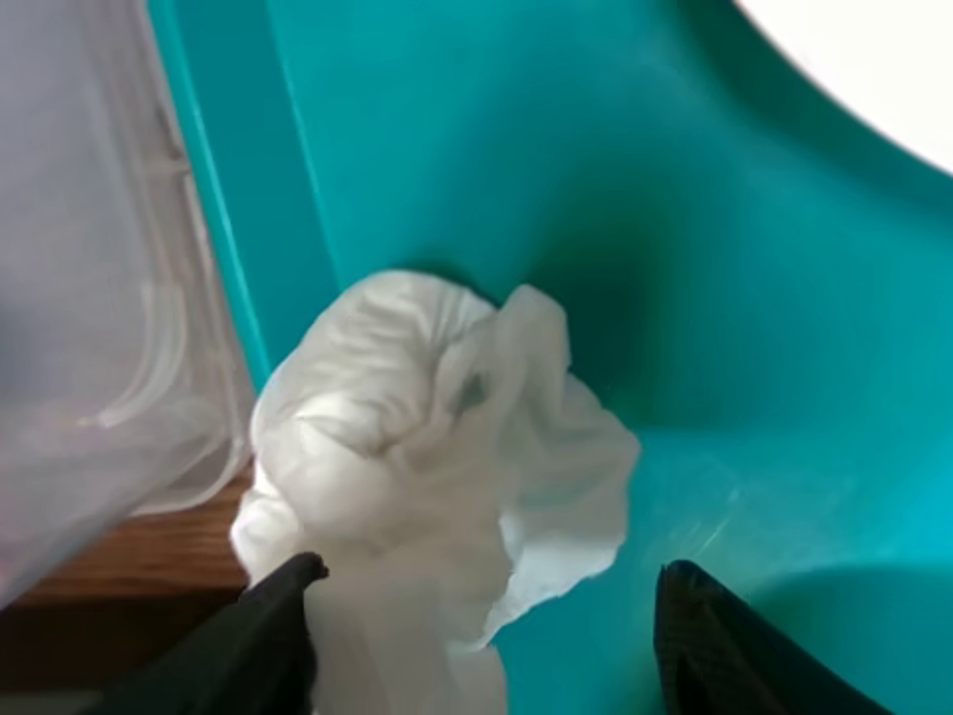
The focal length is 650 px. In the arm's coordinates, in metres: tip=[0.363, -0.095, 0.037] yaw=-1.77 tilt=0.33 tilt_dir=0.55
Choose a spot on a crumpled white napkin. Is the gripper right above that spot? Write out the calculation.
Crumpled white napkin: pixel (437, 457)
Where the gripper would land: (494, 577)
Error right in the image ≈ -0.011 m
Error up in the image ≈ 0.016 m
Image right, in the arm's axes = (cos(yaw), sin(yaw)) = (cos(-1.77), sin(-1.77)) = (-0.198, -0.980)
Image up, in the arm's axes = (-sin(yaw), cos(yaw)) = (0.980, -0.198)
Move = error right × image right + error up × image up = -0.011 × (-0.198, -0.980) + 0.016 × (0.980, -0.198) = (0.018, 0.008) m
Target = tip + move = (0.363, -0.095) + (0.018, 0.008) = (0.381, -0.087) m
Distance to move = √(0.018² + 0.008²) = 0.01970 m
Lined up (within 0.02 m)? 0.01970 < 0.02, so yes
